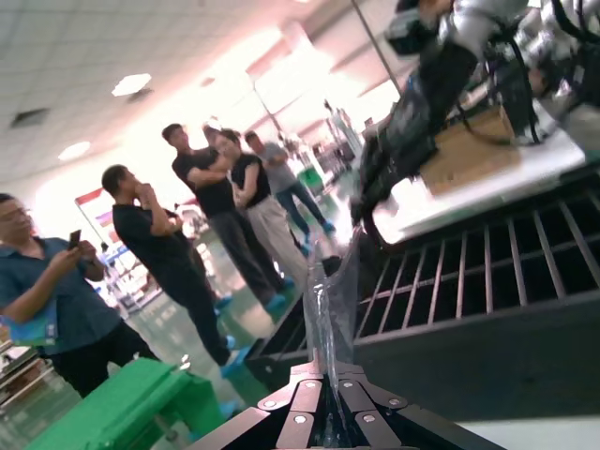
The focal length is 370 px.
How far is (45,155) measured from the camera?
6.903 m

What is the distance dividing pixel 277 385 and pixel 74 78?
6.176 meters

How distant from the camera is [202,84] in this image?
25.554ft

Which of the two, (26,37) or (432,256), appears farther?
(26,37)

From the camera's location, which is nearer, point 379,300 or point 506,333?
point 506,333

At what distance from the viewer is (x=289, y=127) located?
793.8 centimetres

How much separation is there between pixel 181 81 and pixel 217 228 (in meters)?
5.639

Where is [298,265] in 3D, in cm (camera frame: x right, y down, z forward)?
(0.2, 32.0, 278.6)

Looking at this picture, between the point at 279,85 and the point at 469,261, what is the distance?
7.821m

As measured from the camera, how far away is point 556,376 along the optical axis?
39.8 cm

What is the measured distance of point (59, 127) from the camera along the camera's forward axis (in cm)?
630.3

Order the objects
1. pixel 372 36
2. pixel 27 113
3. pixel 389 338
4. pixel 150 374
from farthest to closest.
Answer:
1. pixel 372 36
2. pixel 27 113
3. pixel 150 374
4. pixel 389 338

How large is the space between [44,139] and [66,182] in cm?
115.6

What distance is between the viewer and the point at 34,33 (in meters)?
4.098

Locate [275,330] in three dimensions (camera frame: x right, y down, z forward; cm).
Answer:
(-4.3, 19.7, 67.8)

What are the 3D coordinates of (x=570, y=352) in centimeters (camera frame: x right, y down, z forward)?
(28.4, 13.4, 38.0)

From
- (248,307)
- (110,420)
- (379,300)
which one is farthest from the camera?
(248,307)

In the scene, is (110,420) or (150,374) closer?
(110,420)

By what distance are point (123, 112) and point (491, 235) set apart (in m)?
7.889

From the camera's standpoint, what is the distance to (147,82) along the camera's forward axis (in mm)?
6671

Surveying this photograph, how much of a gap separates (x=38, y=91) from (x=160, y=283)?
4.465 meters

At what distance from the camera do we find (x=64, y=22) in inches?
165.79

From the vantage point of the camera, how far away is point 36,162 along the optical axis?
274.33 inches
